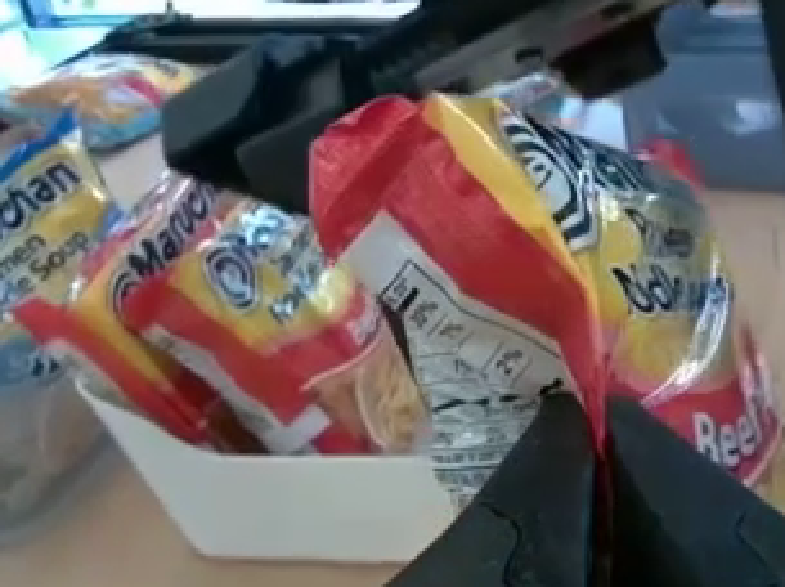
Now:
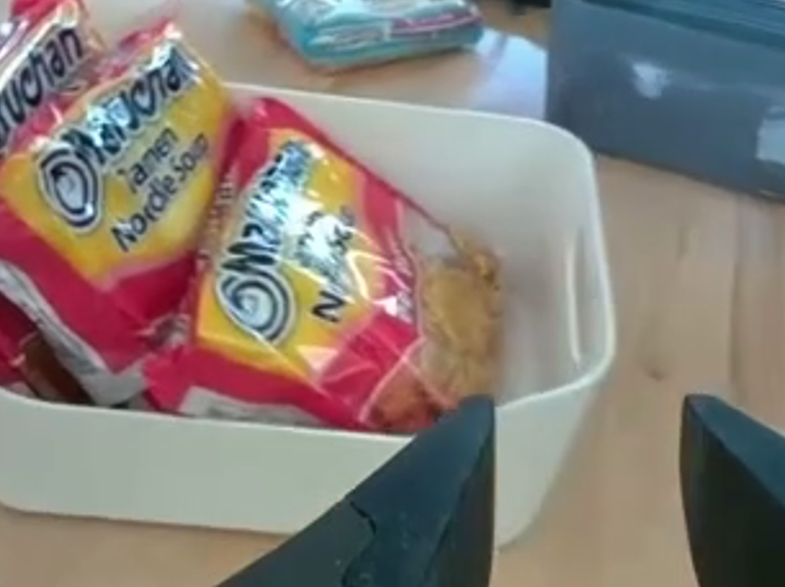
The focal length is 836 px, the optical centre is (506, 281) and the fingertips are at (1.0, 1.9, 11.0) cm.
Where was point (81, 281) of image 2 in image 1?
[249, 352]
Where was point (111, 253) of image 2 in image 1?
[270, 327]
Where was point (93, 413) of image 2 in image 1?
[270, 461]
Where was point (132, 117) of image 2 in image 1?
[277, 218]
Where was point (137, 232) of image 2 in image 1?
[290, 308]
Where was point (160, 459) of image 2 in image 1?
[328, 496]
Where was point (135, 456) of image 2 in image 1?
[308, 496]
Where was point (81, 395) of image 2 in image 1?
[259, 448]
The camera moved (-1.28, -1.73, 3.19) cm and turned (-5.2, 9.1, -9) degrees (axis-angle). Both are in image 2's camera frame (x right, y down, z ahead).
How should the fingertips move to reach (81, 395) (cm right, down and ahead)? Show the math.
Match in image 1: (259, 448)
Lens distortion: small
Without the rotation = (259, 448) rotated by (5.2, -9.1, 9) degrees = (92, 325)
Disparity in y = 325 - 395 = -70 px
Pixels from centre = 325 - 281 = 44 px
Depth = (focal length × move down - pixels from centre × move ahead) / disparity = (836 × (-1.73) - 44 × 3.19) / (-70) = (-1446.28 - 140.36) / (-70) = -1586.64 / (-70) = 22.7 cm
Right of the camera ≈ -11.7 cm
Down from the camera ≈ 3.1 cm
From the fingertips = (right, down, depth) - fingertips = (-11.7, 3.1, 22.7) - (1.0, 1.9, 11.0) = (-12.7, 1.2, 11.7) cm
Between the fingers? no
